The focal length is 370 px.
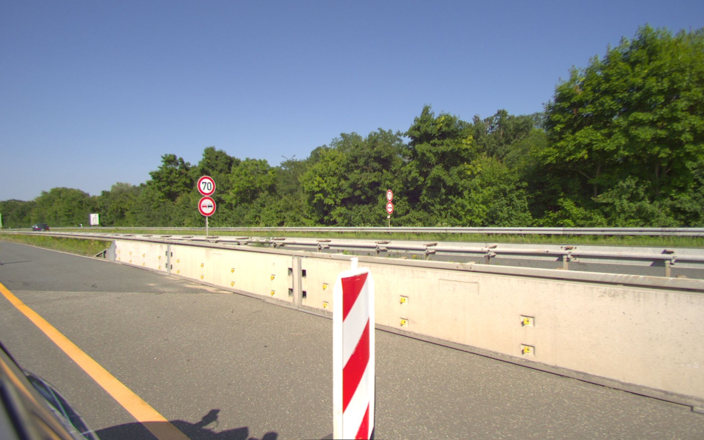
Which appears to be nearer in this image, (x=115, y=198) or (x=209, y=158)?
(x=209, y=158)

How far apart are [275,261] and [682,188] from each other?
2028 cm

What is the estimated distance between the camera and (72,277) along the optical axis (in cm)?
1021

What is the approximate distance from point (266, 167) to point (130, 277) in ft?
106

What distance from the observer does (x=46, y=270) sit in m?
12.0

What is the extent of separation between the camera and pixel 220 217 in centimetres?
4154

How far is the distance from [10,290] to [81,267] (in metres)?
4.56

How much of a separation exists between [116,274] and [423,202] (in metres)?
20.7

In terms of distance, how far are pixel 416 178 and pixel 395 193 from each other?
104 inches

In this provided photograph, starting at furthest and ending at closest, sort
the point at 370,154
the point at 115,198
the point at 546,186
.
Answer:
the point at 115,198
the point at 370,154
the point at 546,186

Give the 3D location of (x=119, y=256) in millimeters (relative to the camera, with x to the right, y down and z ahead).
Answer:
(-8591, 1387, 13862)

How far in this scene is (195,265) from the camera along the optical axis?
895cm

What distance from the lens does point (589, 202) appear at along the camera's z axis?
19253 millimetres

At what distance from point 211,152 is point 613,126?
4118 cm

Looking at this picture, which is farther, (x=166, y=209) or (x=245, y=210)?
(x=166, y=209)

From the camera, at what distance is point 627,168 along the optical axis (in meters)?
17.6

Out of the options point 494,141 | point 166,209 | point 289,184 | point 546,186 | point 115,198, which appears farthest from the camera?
point 115,198

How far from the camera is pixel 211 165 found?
148 ft

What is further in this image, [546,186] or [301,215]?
[301,215]

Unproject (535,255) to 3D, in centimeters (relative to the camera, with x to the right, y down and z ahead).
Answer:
(356, 67, 691)

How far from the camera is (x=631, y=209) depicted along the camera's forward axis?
689 inches

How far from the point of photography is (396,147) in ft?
84.9

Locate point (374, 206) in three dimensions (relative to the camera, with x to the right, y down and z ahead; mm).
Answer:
(2231, -888, 28648)
